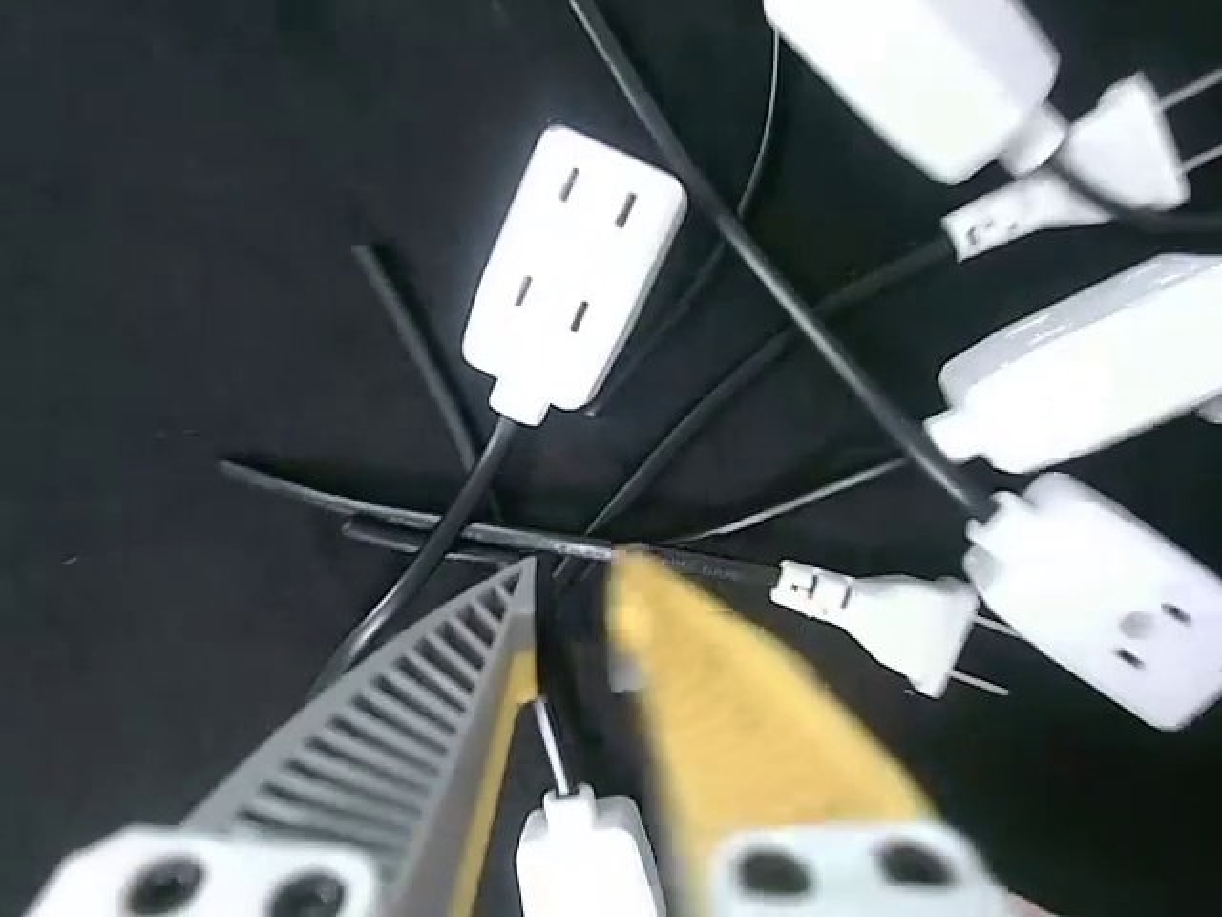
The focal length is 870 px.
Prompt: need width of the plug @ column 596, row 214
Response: 2.9cm.

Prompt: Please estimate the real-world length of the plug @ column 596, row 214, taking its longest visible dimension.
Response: 5.5cm.

